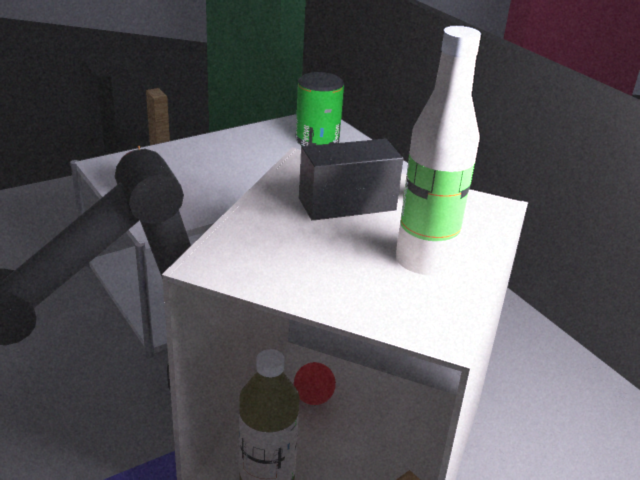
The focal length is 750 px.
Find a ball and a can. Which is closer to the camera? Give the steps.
Ball: at (315, 383), depth ≈ 98.1 cm
Can: at (319, 108), depth ≈ 119.5 cm
Depths: 98.1 < 119.5
Answer: ball
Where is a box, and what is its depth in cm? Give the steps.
Location: (349, 178)
Endpoints: (347, 142), (354, 215)
Size in the image = √((354 - 347)² + (215 - 142)²) = 73 px
True size ≈ 8.0 cm
Depth = focal length × true size / size in the image = 750 × 8.0 / 73 = 82.2 cm
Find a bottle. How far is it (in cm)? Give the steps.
Location: (268, 422)
Endpoints: (239, 414), (298, 414)
Size in the image = 298 - 239 = 59 px
True size ≈ 6.5 cm
Depth = focal length × true size / size in the image = 750 × 6.5 / 59 = 82.6 cm
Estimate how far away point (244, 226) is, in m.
0.79
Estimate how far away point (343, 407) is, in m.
1.01
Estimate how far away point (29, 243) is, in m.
1.31
